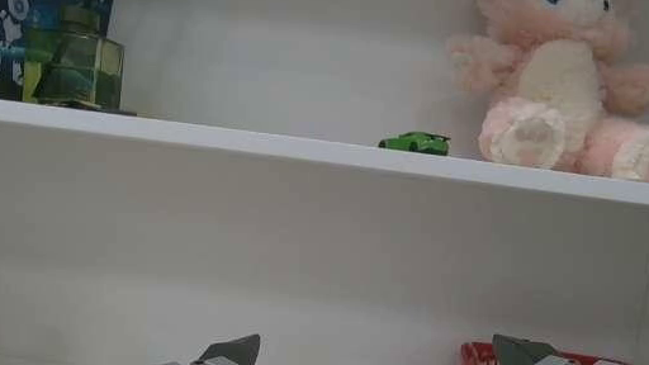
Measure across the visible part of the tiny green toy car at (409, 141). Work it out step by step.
Actual size ≈ 6.7 cm
Edges: (386, 138), (449, 146)
Size in the image = √((449 − 386)² + (146 − 138)²) = 64 px
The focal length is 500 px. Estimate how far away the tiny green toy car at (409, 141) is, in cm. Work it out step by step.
Distance = focal length × actual size / size in the image = 500 × 6.7 / 64 = 52.3 cm
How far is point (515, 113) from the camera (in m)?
0.46
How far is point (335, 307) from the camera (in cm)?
69.8
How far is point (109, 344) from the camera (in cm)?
71.0
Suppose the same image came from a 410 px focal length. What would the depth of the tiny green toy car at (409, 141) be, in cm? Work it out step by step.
Distance = focal length × actual size / size in the image = 410 × 6.7 / 64 = 42.9 cm
